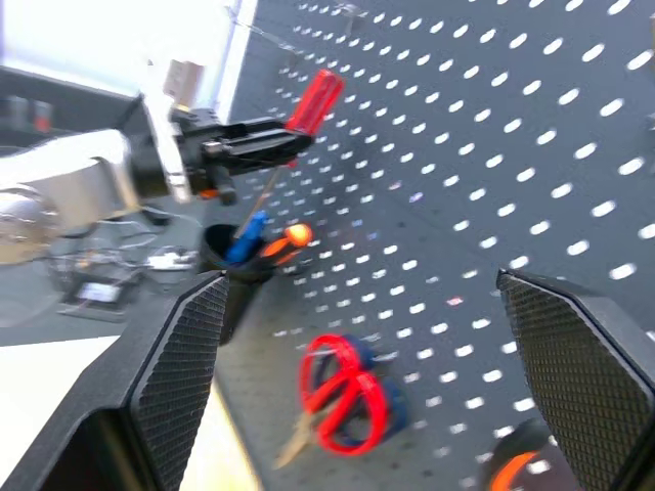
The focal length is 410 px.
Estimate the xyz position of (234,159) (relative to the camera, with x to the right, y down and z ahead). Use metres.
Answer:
(-0.062, -0.062, 0.293)

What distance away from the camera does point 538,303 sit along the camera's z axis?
87 millimetres

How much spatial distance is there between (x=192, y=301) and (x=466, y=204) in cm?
21.0

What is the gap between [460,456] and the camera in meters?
0.241

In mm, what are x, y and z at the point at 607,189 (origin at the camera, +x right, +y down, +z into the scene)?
(138, -27, 192)

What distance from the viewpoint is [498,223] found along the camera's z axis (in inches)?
9.30

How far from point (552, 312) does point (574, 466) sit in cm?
2.9

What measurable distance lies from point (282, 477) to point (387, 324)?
23.5 centimetres

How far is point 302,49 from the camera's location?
423 millimetres

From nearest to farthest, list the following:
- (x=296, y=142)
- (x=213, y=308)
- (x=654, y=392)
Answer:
(x=654, y=392), (x=213, y=308), (x=296, y=142)

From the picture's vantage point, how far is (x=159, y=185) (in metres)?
0.291

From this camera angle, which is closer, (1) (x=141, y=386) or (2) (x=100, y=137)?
(1) (x=141, y=386)

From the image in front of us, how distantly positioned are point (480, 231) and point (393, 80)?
144 millimetres

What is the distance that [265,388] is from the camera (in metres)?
0.458

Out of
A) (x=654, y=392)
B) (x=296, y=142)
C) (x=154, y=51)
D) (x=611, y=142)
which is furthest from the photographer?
(x=296, y=142)

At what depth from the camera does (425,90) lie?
0.286m

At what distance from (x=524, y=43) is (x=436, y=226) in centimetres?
11.8

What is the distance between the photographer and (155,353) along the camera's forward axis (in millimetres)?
67

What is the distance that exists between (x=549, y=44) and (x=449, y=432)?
232mm

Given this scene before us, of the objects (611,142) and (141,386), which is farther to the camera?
(611,142)

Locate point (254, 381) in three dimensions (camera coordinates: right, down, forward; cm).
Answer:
(-8.0, 16.2, 48.2)

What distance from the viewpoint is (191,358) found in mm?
79
